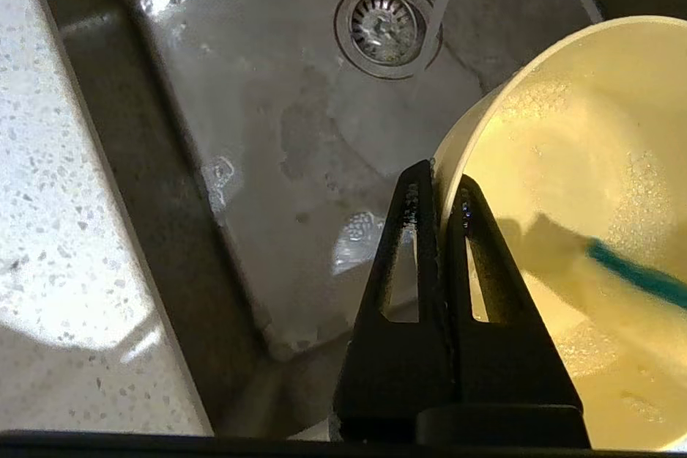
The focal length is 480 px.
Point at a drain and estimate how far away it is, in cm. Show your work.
Location: (380, 28)
Edge pixels: (337, 43), (426, 18)
Apparent span = sqrt((426 - 337)^2 + (43 - 18)^2) = 92 px
Real span ≈ 10.4 cm
Distance = focal length * real span / apparent span = 480 * 10.4 / 92 = 54.3 cm
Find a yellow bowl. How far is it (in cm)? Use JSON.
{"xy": [630, 141], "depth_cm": 17.7}
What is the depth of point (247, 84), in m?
0.477
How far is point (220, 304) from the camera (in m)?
0.344
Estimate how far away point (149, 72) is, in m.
0.447
